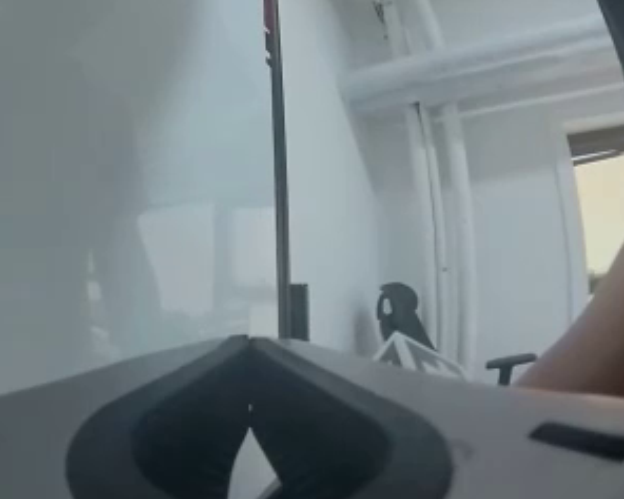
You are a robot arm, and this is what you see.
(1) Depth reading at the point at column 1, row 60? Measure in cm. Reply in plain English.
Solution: The distance between the lens and the point at column 1, row 60 is 8.2 cm.
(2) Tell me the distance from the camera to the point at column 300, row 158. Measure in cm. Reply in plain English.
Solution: Relative to the camera, the point at column 300, row 158 sits at a depth of 108.3 cm.
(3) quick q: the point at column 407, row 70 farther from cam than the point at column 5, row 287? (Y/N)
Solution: Y.
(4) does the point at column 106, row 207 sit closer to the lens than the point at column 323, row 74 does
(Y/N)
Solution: Y.
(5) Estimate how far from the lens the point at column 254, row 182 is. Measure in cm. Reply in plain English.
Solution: In this image, the depth of the point at column 254, row 182 is roughly 27.0 cm.
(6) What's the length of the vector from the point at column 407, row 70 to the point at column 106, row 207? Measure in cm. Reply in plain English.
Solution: Between the point at column 407, row 70 and the point at column 106, row 207, the distance is 164.6 cm.
